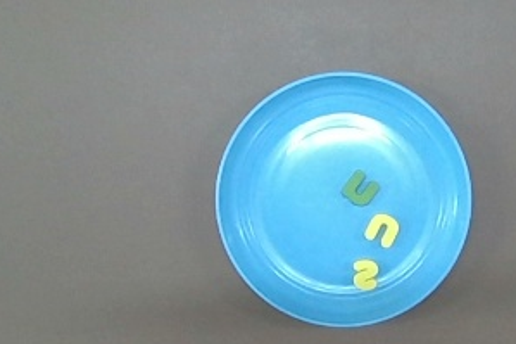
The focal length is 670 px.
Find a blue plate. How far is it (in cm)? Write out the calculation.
Pixel: (344, 189)
Opposite edges: (216, 199), (470, 199)
Apparent size = 470 - 216 = 254 px
True size ≈ 19.6 cm
Distance from the camera = focal length · true size / apparent size = 670 · 19.6 / 254 = 51.7 cm
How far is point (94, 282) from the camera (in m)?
0.551
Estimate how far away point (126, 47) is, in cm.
53.4
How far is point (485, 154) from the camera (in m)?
0.538
